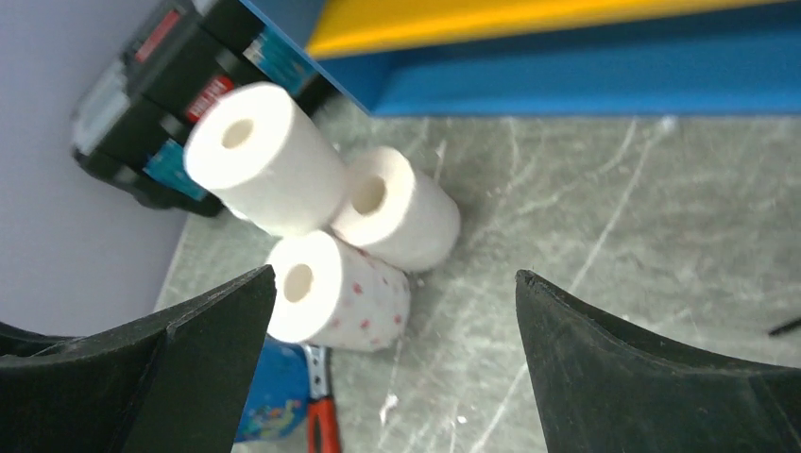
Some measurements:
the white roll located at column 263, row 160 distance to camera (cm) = 33
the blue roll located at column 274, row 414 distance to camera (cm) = 43
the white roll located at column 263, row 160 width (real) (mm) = 104
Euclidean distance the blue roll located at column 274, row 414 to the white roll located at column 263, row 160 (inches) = 11
